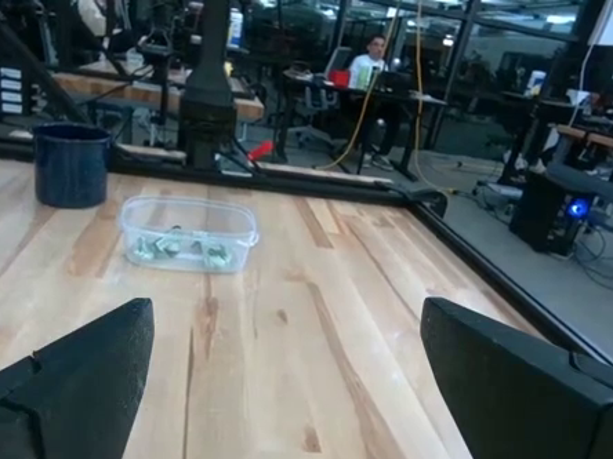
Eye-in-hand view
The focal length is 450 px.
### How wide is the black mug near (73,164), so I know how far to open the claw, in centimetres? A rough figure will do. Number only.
9

